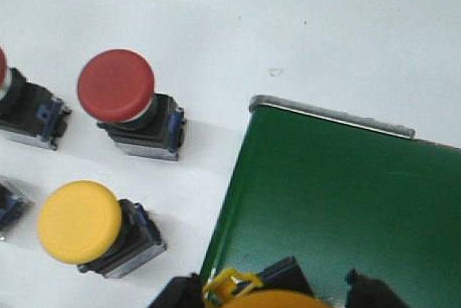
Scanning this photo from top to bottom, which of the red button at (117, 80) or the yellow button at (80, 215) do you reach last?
the yellow button
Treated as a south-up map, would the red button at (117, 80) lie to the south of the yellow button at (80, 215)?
yes
